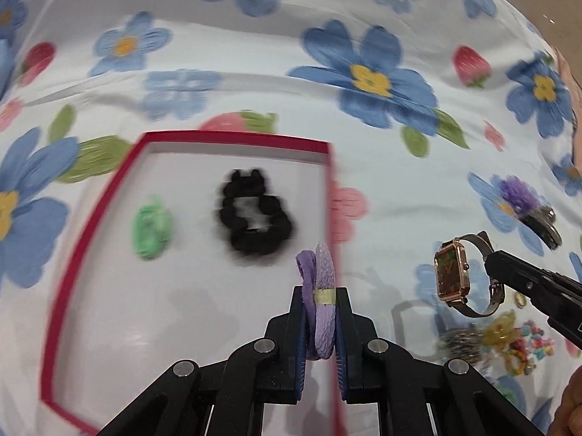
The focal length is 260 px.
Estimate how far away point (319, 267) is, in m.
0.12
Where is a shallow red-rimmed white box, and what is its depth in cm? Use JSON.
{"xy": [127, 316], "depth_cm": 15.2}
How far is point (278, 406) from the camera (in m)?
0.14
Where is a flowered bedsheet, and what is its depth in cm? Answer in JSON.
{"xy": [385, 53], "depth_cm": 41.6}
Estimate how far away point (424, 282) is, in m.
0.23
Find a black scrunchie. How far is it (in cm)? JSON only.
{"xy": [249, 241], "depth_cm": 19.4}
